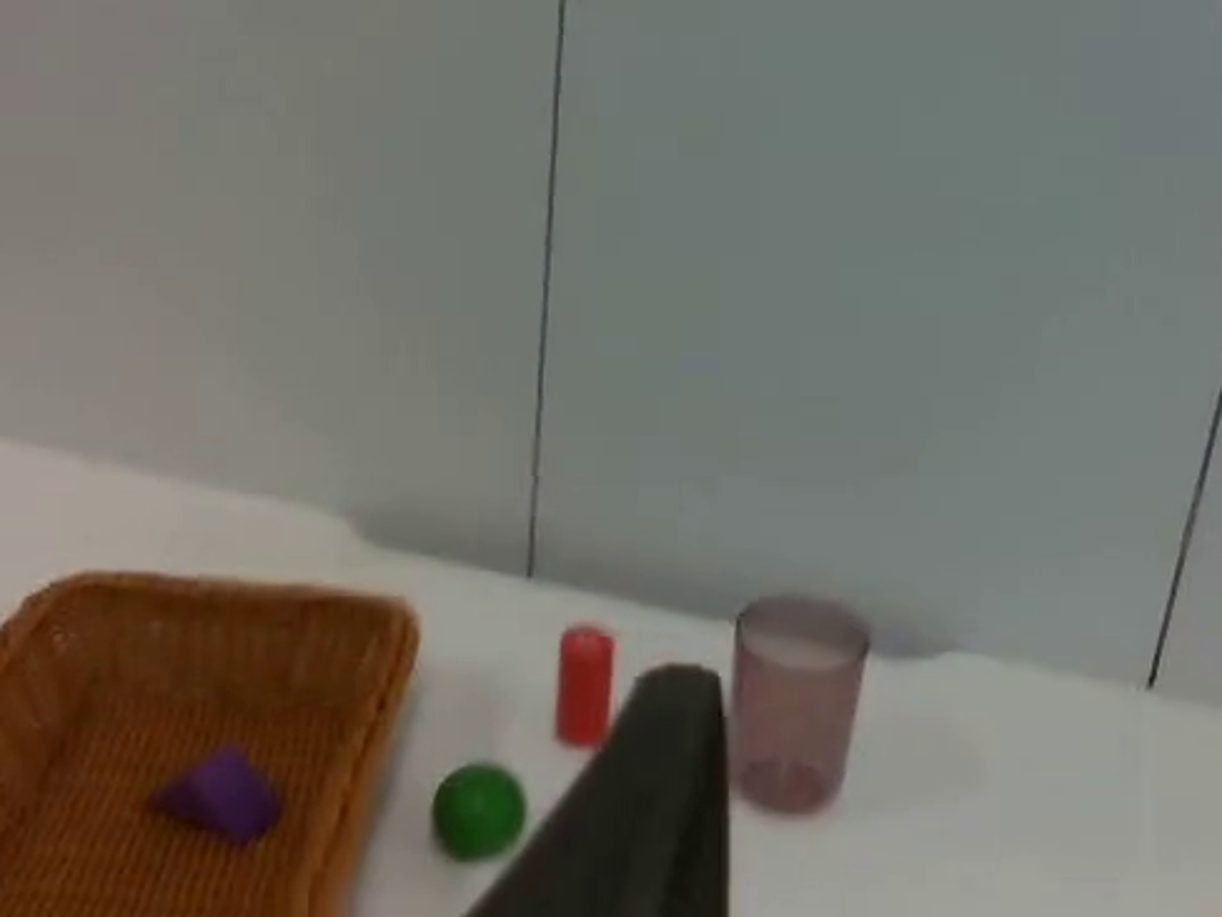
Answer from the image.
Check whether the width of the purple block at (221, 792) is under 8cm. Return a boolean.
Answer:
True
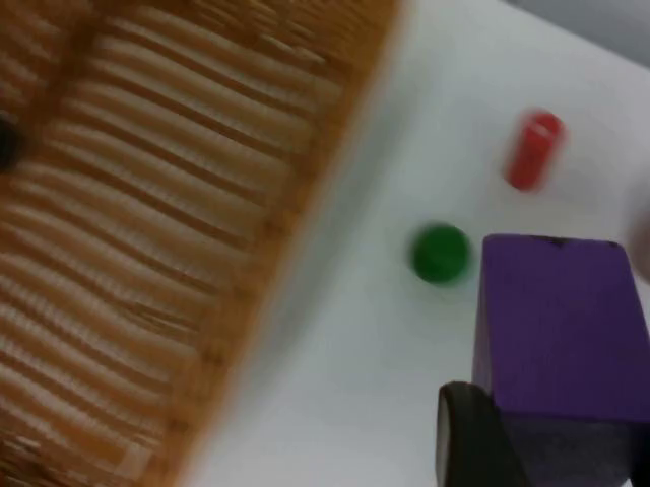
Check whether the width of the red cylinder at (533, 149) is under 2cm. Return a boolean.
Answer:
False
